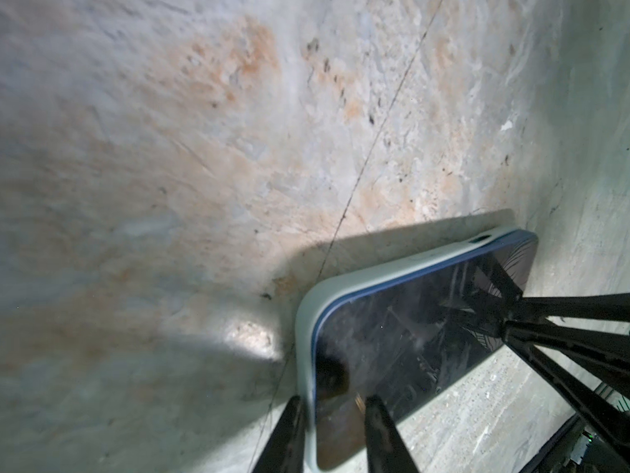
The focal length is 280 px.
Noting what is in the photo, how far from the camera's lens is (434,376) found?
12.7 cm

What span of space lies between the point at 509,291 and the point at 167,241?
166mm

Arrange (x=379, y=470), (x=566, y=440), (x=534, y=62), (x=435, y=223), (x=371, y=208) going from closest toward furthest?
(x=379, y=470), (x=371, y=208), (x=435, y=223), (x=534, y=62), (x=566, y=440)

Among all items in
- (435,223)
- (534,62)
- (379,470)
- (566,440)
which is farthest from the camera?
(566,440)

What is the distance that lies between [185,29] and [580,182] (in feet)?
0.92

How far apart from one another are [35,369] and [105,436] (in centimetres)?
2.4

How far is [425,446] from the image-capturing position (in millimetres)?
157

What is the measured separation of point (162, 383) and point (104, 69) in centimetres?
7.2

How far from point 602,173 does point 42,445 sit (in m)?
0.37

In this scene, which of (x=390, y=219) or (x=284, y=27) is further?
(x=390, y=219)

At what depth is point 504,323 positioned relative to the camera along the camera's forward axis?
0.507 ft

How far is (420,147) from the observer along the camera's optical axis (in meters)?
0.11

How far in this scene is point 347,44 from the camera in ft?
0.30

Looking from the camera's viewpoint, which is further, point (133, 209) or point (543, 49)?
point (543, 49)

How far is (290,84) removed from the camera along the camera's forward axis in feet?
0.27

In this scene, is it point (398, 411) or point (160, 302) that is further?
point (398, 411)

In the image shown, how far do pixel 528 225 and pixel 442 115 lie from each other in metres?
0.11

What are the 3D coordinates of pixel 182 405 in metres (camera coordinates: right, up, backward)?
(-0.038, -0.046, -0.082)

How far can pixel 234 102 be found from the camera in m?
0.08

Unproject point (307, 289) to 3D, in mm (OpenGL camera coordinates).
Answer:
(-2, -17, -98)

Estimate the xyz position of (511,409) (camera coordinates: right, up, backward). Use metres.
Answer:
(0.164, -0.135, -0.218)

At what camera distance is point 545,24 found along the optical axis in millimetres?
148

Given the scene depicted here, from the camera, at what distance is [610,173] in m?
0.25
